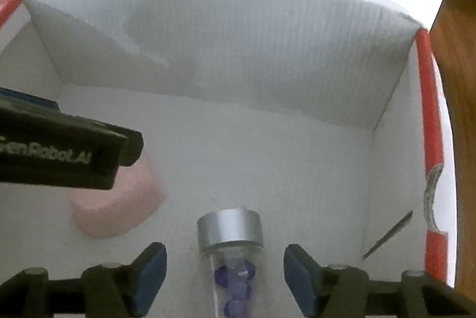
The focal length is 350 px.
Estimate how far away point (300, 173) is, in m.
0.244
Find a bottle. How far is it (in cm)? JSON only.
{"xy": [229, 236], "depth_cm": 19.1}
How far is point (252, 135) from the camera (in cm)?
26.1
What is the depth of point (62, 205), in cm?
24.1
